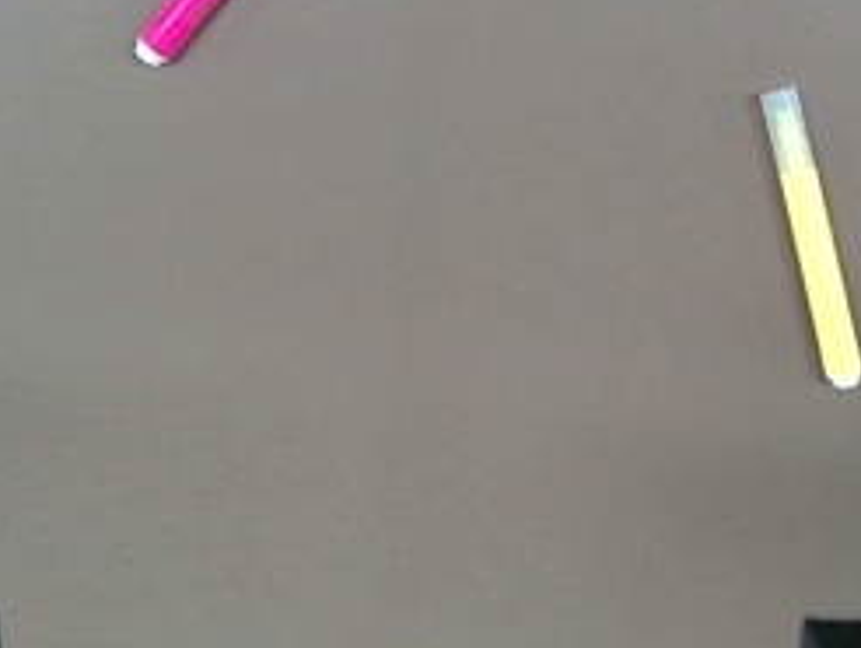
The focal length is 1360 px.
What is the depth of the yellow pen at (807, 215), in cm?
58.5
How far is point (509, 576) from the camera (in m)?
0.604
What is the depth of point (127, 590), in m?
0.606
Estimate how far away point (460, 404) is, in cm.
59.4
